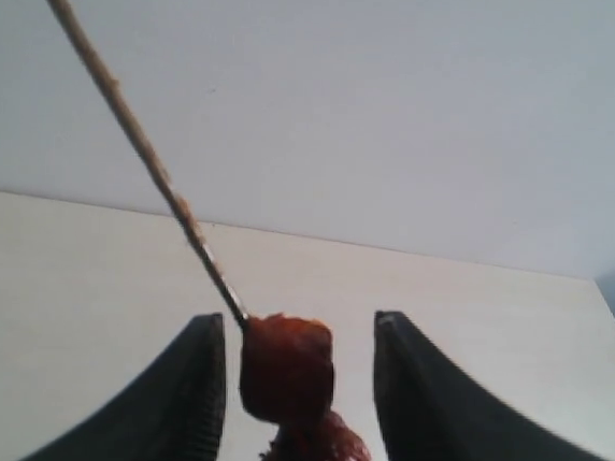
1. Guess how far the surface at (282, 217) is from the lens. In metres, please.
It's about 0.423 metres away.
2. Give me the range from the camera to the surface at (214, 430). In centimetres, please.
Close to 10.6 centimetres.
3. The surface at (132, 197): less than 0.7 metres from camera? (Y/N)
Y
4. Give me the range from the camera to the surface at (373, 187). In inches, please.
16.2 inches from the camera.
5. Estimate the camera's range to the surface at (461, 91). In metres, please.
Somewhere near 0.327 metres.
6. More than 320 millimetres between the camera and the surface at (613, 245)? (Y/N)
Y
